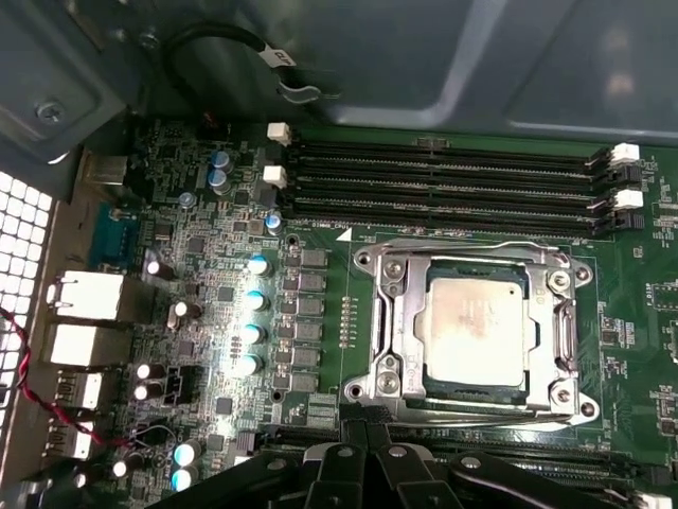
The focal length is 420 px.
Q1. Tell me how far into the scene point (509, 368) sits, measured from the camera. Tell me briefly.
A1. Somewhere near 16.6 cm.

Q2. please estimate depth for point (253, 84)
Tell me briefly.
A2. Depth: 17.3 cm.

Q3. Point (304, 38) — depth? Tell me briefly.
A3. Roughly 15.0 cm from the viewpoint.

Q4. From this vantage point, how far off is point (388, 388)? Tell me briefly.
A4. 16.6 cm or so.

